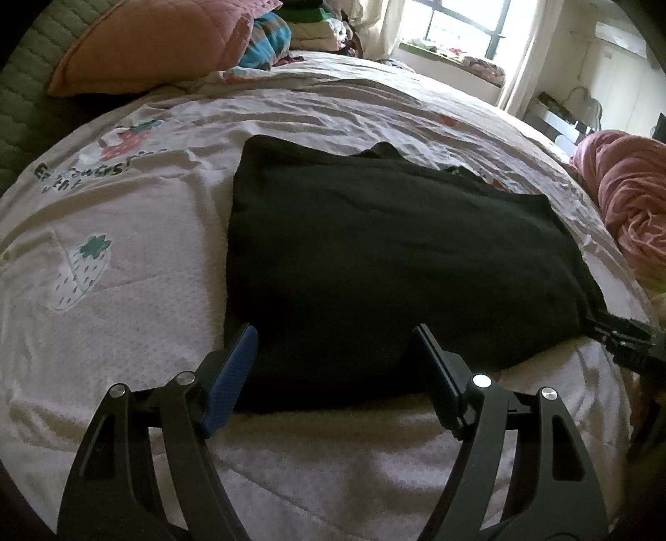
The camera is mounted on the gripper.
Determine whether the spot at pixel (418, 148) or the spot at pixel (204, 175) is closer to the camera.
the spot at pixel (204, 175)
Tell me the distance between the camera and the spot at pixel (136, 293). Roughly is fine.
13 cm
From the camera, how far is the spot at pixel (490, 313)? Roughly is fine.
14 cm
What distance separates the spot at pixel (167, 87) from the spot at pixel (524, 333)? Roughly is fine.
66 cm
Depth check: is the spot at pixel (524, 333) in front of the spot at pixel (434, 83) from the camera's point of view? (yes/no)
yes
